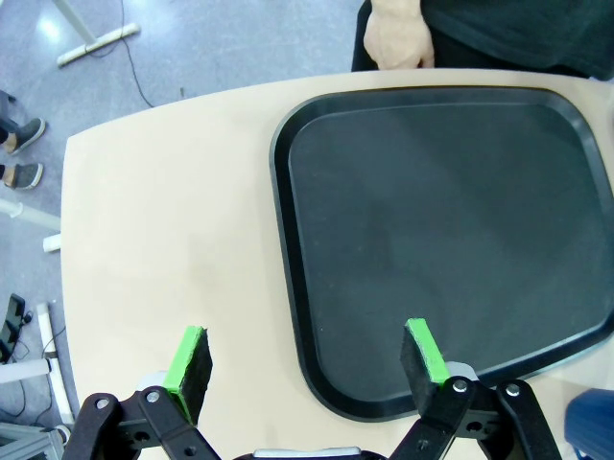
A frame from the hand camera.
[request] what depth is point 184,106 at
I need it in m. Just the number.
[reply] 0.293
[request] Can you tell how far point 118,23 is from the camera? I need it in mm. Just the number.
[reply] 1384
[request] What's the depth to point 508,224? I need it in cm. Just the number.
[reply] 26.7
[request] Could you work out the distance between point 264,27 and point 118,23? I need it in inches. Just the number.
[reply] 32.4
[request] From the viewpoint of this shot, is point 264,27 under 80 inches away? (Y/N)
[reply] Y
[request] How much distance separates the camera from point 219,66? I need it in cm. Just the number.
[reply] 129.8
